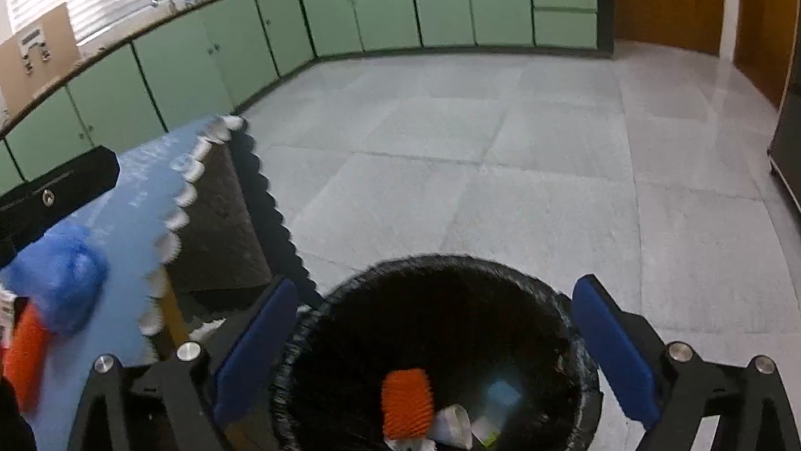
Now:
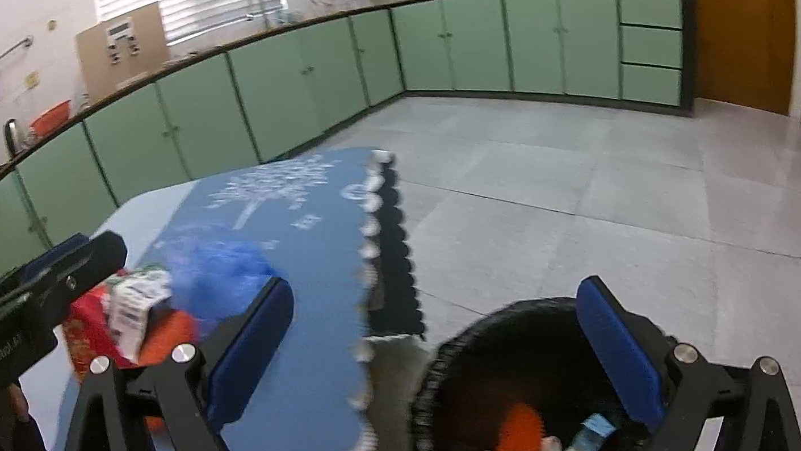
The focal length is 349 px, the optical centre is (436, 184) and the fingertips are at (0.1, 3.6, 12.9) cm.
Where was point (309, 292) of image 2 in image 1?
[122, 269]
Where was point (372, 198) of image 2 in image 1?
[195, 167]
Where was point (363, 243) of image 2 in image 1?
[174, 213]
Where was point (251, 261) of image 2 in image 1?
[64, 240]
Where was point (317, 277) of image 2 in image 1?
[130, 253]
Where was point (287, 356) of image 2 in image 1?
[93, 335]
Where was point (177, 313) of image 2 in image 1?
[28, 300]
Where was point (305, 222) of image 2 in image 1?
[137, 200]
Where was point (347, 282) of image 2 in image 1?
[148, 254]
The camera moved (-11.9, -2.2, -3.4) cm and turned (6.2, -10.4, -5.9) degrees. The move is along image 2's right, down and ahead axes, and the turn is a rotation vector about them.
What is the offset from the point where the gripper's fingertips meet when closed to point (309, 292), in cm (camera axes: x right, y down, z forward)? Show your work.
Match in image 1: (122, 269)
Lens distortion: too large to triangulate
Depth by eye ≈ 25.4 cm
Right of the camera ≈ -10.0 cm
Down from the camera ≈ 8.6 cm
From the fingertips = (right, down, depth) - fingertips = (-10.0, 8.6, 25.4) - (0.1, 3.6, 12.9) = (-10.1, 5.0, 12.5) cm
Is that point where the fingertips would close? no
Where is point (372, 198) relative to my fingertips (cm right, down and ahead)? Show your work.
Match in image 1: (195, 167)
Lens distortion: too large to triangulate
Depth by eye ≈ 37.1 cm
Right of the camera = (x - centre x) * depth / focal length = (372 - 436) * 37.1 / 349 = -6.8 cm
Down from the camera = (y - centre y) * depth / focal length = (198 - 184) * 37.1 / 349 = 1.5 cm
From the fingertips = (right, down, depth) - fingertips = (-6.8, 1.5, 37.1) - (0.1, 3.6, 12.9) = (-6.9, -2.1, 24.2) cm
Is that point where the fingertips would close? no
